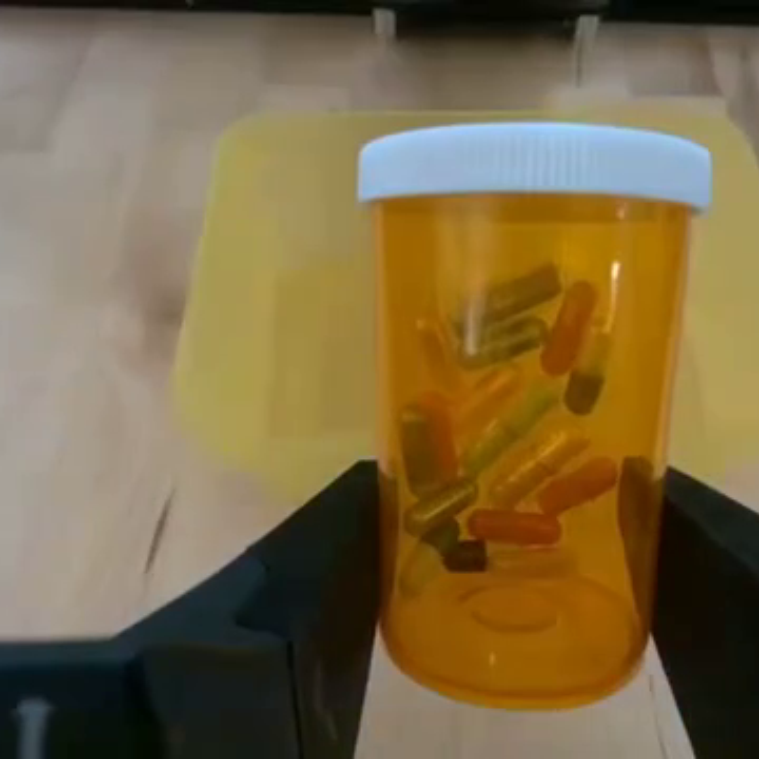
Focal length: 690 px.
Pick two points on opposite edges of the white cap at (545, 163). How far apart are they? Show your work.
Physical size ≈ 4.0 cm
Endpoints: (360, 159), (712, 168)
Size in pixels = √((712 − 360)² + (168 − 159)²) = 352 px
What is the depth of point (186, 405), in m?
0.204
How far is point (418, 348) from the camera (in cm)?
7.9
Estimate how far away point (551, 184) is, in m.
0.070
